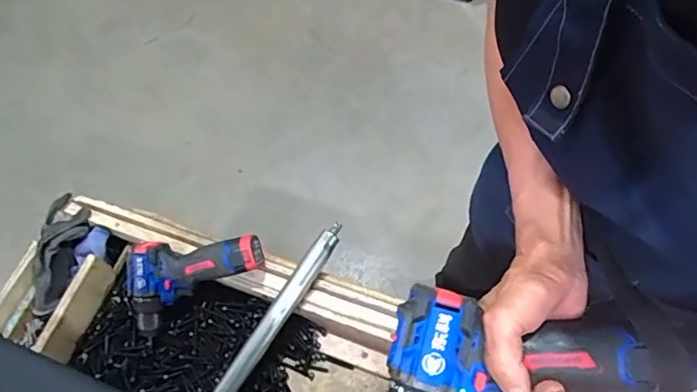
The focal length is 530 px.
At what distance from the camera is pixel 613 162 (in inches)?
13.55

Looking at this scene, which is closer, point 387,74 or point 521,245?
point 521,245

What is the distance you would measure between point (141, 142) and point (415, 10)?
1042 millimetres

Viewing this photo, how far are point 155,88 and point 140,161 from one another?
234mm

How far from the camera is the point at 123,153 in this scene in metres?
1.614

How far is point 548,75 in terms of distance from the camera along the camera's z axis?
1.089ft

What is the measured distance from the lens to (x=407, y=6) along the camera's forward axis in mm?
1899

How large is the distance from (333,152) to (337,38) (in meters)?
0.465

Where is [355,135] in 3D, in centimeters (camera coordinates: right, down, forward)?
(2.1, -18.8, 163.0)

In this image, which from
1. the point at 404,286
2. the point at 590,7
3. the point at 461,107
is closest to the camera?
the point at 590,7

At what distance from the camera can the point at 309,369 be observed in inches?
31.25

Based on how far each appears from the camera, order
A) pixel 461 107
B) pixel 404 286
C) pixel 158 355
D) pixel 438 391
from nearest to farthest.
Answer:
pixel 438 391
pixel 158 355
pixel 404 286
pixel 461 107

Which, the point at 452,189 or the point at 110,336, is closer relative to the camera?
the point at 110,336

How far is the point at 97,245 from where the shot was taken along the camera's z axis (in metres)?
0.843

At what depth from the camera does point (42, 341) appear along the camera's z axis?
721 millimetres

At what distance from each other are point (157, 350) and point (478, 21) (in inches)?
60.38

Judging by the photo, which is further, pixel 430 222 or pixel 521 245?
pixel 430 222

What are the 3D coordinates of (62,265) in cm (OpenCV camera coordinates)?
(-45.6, 11.2, 83.7)

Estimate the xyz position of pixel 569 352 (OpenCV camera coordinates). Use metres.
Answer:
(0.162, 0.115, 0.391)

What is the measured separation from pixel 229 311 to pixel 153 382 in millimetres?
147

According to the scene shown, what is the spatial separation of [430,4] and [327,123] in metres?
0.628

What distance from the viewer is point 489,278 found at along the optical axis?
85.4 cm

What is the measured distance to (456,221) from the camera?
1.441 metres
